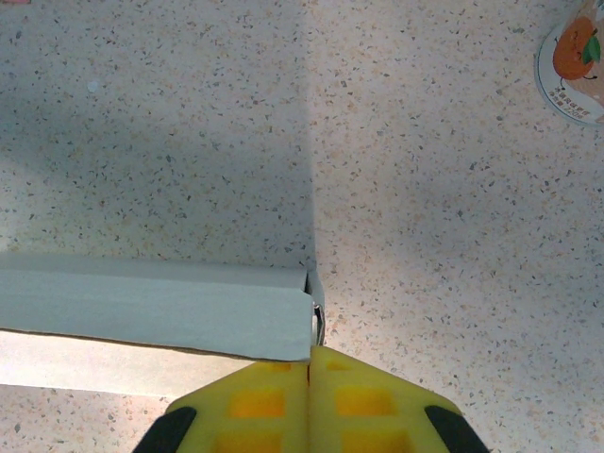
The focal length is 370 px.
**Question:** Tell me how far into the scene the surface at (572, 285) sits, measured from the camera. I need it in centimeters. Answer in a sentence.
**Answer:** In this image, the depth of the surface at (572, 285) is roughly 22.7 cm.

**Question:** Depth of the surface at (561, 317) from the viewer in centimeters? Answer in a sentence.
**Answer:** Looking through the camera, the surface at (561, 317) is about 22.6 cm away.

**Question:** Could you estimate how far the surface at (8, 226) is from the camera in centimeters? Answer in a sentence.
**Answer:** The distance between the lens and the surface at (8, 226) is 23.8 cm.

